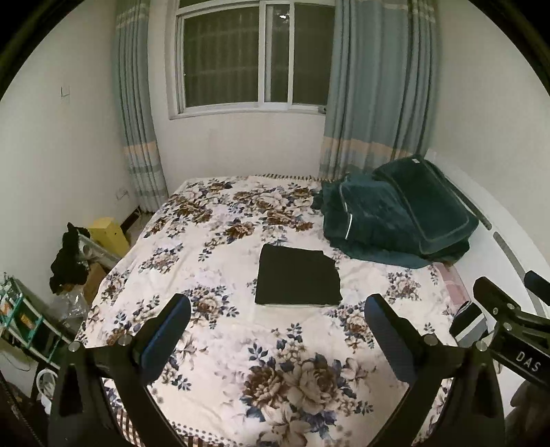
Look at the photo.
[INFO] the point at x=331, y=171 camera distance: 6 ft
[INFO] closer to camera (the point at x=432, y=324 vs the point at x=287, y=209): the point at x=432, y=324
[INFO] lens-to-point at x=364, y=170 distance: 5 ft
[INFO] the point at x=143, y=145 range from camera: 6 ft
[INFO] Euclidean distance the point at x=432, y=324 to the point at x=287, y=209: 3 ft
[INFO] the point at x=369, y=239 z distance from camera: 3 ft
